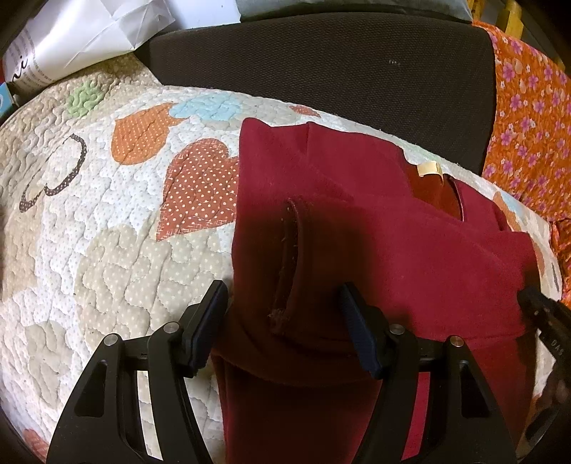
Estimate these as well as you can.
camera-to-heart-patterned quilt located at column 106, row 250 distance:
0.118 metres
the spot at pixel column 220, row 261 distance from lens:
0.132 metres
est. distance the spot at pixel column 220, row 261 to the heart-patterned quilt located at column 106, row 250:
0.085 metres
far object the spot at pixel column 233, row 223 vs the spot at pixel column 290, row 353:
the spot at pixel column 233, row 223
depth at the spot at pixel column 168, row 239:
0.132 metres
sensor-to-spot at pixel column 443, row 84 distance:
0.195 metres
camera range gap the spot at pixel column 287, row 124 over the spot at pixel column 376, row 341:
0.147 metres
